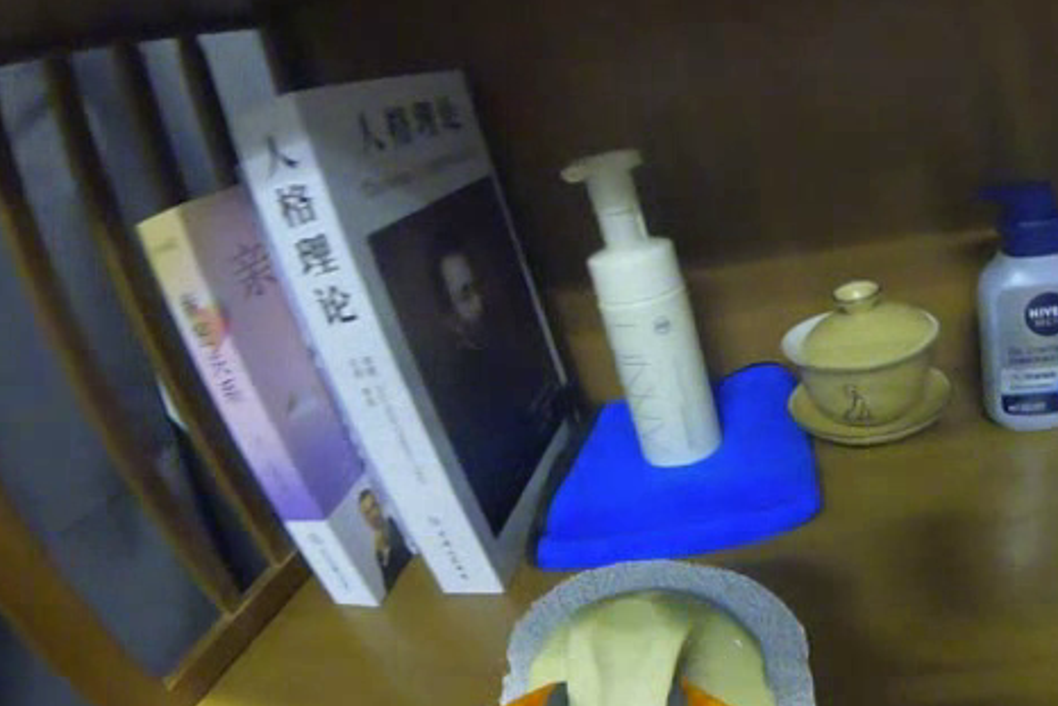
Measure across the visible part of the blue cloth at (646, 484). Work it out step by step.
Actual span ≈ 13.3 cm
Opposite edges: (549, 512), (806, 438)
Apparent span = √((806 - 549)² + (512 - 438)²) = 267 px
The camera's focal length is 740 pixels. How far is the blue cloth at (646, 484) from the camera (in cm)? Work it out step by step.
Depth = focal length · actual span / apparent span = 740 · 13.3 / 267 = 36.9 cm
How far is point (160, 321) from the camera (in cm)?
32.4
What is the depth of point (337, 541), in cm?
33.7
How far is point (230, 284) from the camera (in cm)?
29.0
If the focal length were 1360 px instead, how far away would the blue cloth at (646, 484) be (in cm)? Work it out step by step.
Depth = focal length · actual span / apparent span = 1360 · 13.3 / 267 = 67.7 cm
